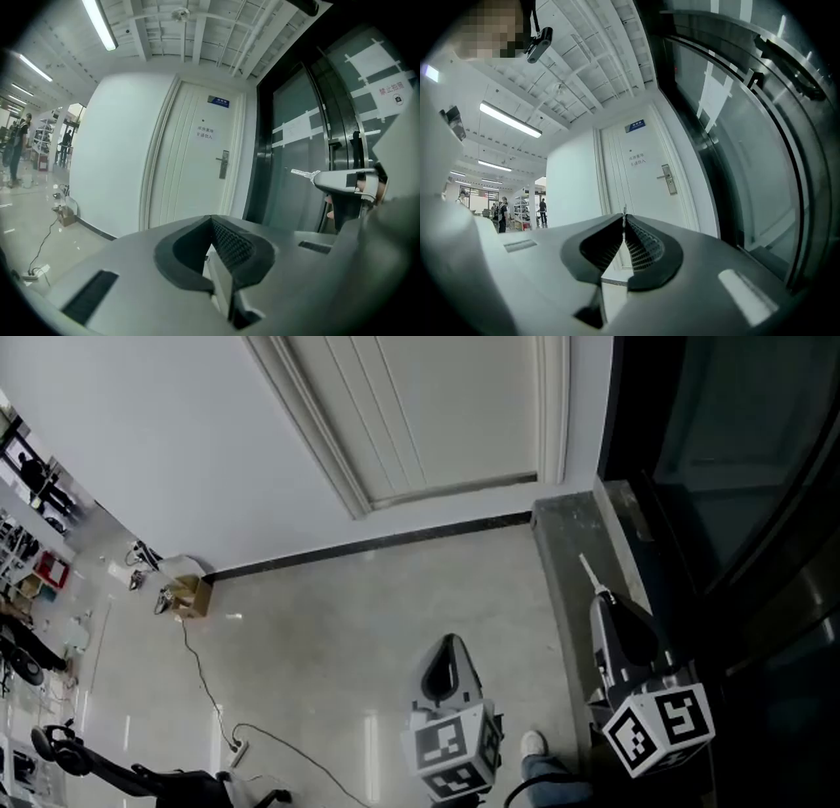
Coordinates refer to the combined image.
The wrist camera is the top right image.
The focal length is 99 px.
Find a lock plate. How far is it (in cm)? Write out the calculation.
Location: (667, 179)
Edges: (664, 165), (674, 194)
Size in pixels = sqrt((674 - 664)^2 + (194 - 165)^2) = 31 px
True size: about 32.1 cm
Distance from the camera = focal length * true size / size in pixels = 99 * 32.1 / 31 = 102.5 cm
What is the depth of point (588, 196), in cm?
127.6
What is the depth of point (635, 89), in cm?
144.6
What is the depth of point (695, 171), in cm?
89.2
